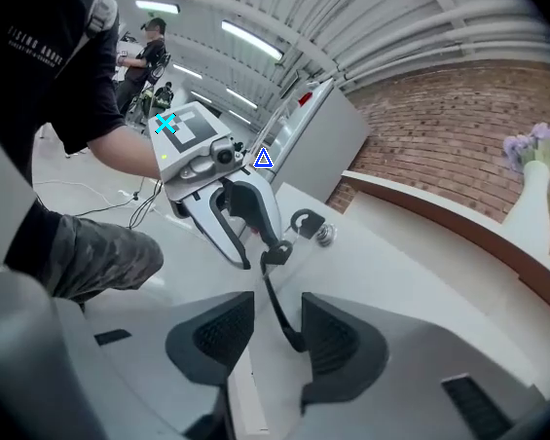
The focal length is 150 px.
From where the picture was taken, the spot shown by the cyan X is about 12.2 centimeters away.
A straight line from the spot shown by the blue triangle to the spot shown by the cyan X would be 235.6 centimeters long.
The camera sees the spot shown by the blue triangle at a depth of 229.0 centimeters.
